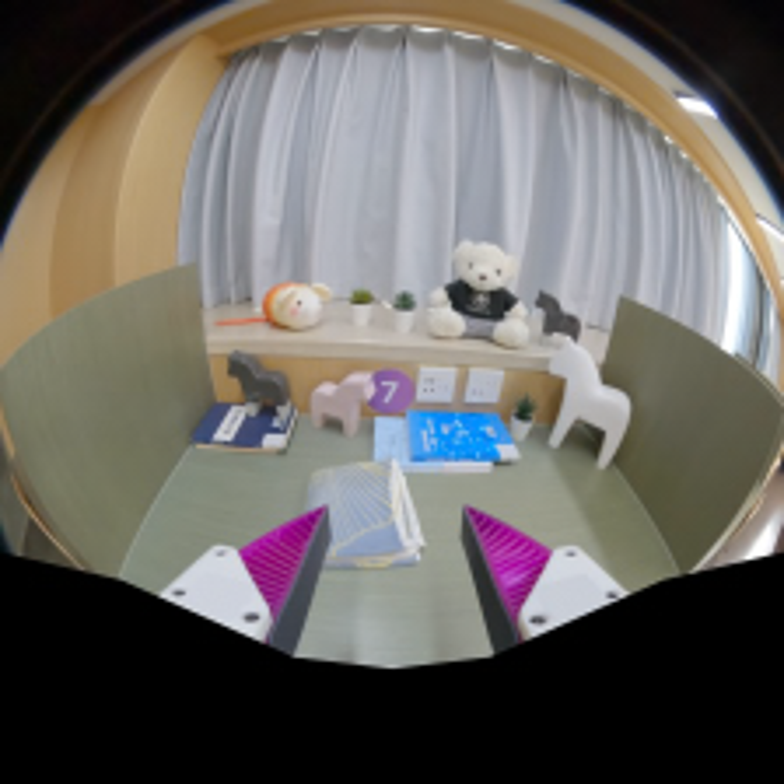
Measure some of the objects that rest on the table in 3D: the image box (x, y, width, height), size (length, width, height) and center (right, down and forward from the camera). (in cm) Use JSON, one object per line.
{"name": "folded light blue cloth", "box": [304, 462, 120, 105], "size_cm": [21.1, 18.0, 2.8], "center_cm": [-5.2, 20.1, 48.5]}

